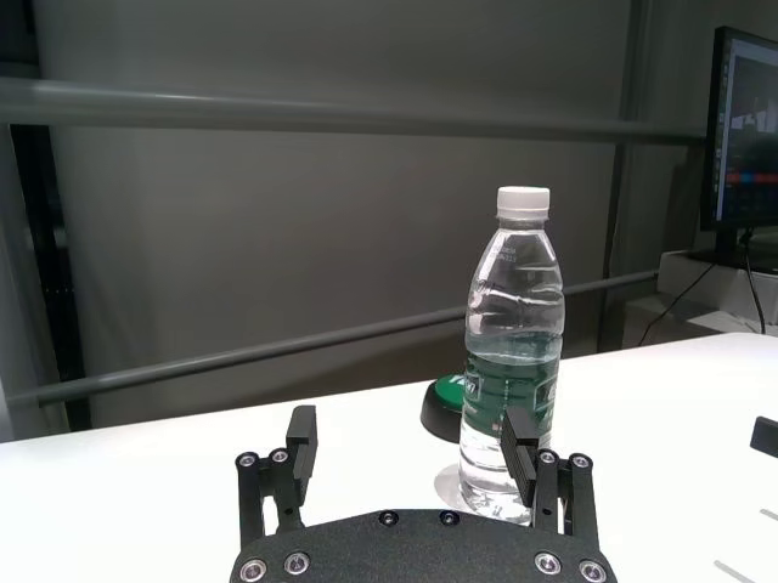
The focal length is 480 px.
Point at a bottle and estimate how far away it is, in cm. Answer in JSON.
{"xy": [514, 321], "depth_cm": 28.5}
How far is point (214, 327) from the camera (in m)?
0.85
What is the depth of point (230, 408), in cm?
90.8
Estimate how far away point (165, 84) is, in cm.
72.7
